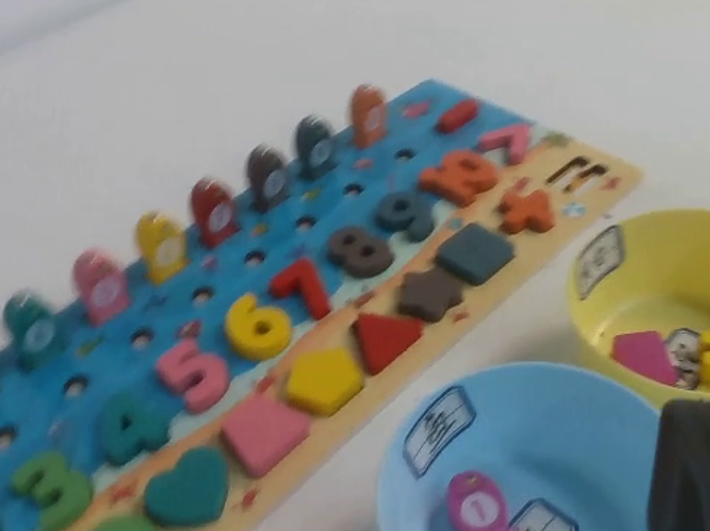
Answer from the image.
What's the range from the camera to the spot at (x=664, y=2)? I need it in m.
around 0.705 m
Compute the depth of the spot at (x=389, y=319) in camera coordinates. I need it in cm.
around 46.5 cm
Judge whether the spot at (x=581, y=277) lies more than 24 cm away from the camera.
yes
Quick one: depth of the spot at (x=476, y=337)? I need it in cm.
around 45.6 cm
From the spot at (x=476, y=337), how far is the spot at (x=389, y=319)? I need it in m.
around 0.047 m
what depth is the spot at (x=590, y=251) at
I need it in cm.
around 43.3 cm
